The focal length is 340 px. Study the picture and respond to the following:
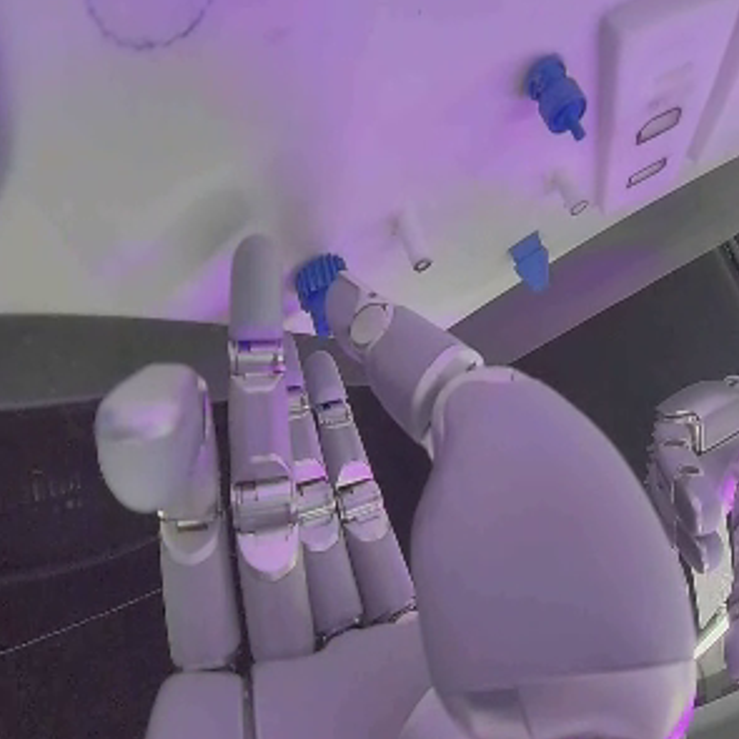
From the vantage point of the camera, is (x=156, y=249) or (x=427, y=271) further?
(x=427, y=271)

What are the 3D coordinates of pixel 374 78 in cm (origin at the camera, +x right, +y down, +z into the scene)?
(-0.1, -6.0, 7.7)

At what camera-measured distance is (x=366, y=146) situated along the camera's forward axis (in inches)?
3.81

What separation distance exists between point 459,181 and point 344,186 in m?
0.048

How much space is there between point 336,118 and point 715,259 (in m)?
0.768

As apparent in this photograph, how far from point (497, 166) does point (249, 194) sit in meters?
0.093

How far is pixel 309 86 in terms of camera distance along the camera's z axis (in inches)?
2.89

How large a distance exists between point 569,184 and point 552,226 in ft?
0.177

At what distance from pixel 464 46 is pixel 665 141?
0.400ft

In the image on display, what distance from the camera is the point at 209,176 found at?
8.4cm

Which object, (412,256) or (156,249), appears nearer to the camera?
(156,249)

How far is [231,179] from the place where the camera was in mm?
88

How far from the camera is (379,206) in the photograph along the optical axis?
0.123m

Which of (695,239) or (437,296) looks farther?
(695,239)

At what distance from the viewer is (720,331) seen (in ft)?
1.482

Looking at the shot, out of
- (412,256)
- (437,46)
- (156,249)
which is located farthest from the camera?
(412,256)

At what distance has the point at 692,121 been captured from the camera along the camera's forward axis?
10.0cm

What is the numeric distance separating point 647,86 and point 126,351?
0.722 feet

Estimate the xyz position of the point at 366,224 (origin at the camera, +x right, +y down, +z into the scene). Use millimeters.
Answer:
(-2, -46, 130)

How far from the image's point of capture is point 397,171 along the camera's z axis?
0.361ft

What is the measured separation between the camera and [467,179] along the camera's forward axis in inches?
4.90

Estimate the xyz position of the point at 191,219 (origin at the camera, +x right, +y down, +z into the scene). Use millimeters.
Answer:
(-54, -36, 92)

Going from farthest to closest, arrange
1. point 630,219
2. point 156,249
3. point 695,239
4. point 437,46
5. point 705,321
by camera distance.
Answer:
1. point 705,321
2. point 695,239
3. point 630,219
4. point 156,249
5. point 437,46
